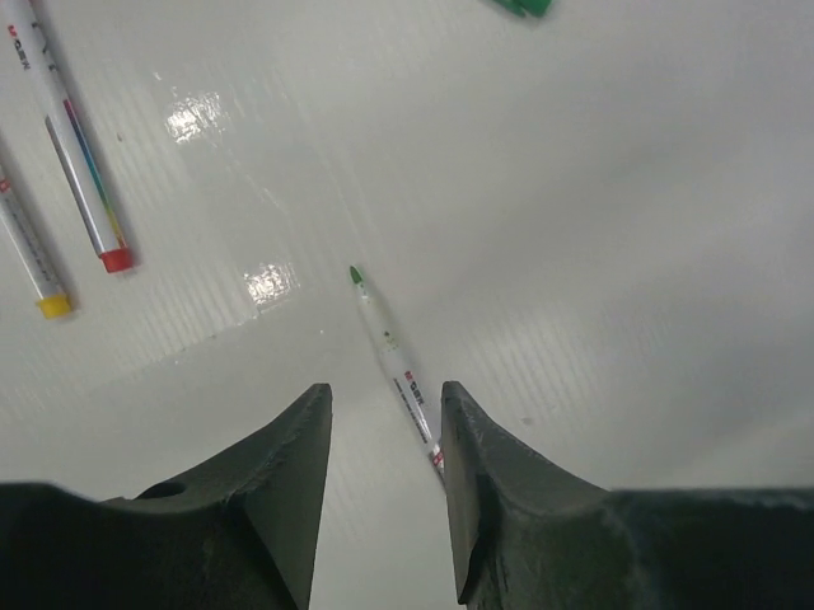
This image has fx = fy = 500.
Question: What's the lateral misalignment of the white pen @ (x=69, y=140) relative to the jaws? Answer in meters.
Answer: left by 0.121 m

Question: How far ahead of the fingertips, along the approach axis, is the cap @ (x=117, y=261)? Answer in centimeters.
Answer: 5.9 cm

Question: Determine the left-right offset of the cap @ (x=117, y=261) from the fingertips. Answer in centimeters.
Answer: left by 10.5 cm

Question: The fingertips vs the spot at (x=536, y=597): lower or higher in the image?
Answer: higher

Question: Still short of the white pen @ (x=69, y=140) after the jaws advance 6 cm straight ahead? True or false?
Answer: true

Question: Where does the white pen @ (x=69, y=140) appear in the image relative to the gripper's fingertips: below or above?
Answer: above

